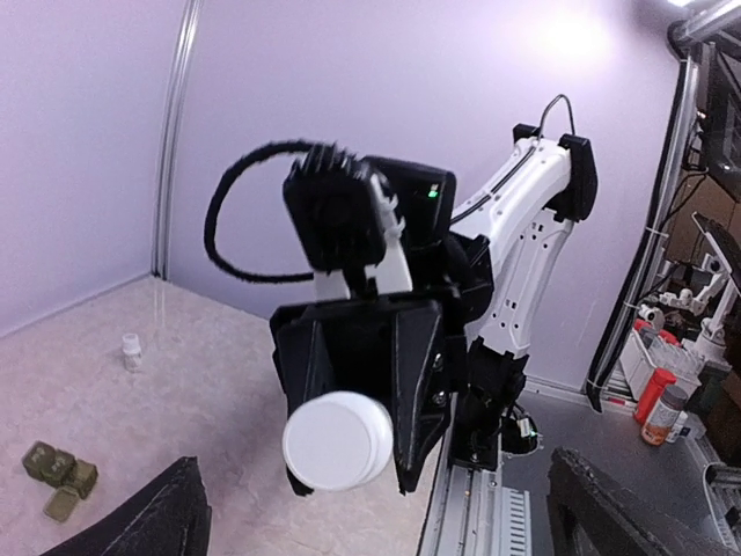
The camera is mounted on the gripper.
<question>How much does the wrist need to advance for the fingertips to be even with the white cap located at (338,437) (cm)? Just the number.</question>
<answer>1.8</answer>
<question>Side offset from my fingertips to the white cap located at (338,437) (cm)? Just the number. Positive means right.</question>
<answer>-1.1</answer>
